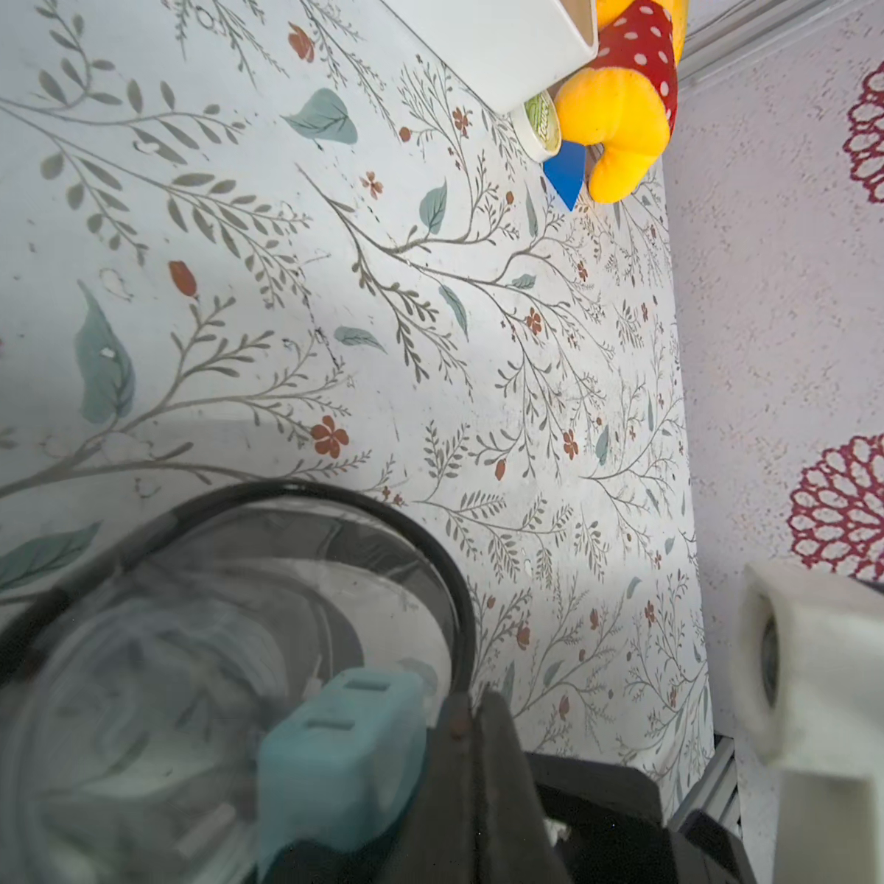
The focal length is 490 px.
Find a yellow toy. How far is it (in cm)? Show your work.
Location: (616, 102)
Endpoints: (559, 91), (676, 105)
Size in pixels = √((676 − 559)² + (105 − 91)²) = 118 px
True size ≈ 8.2 cm
Distance from the camera = focal length × true size / size in pixels = 490 × 8.2 / 118 = 34.1 cm
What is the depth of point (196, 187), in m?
0.146
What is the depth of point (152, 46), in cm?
14.1
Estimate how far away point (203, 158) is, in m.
0.149
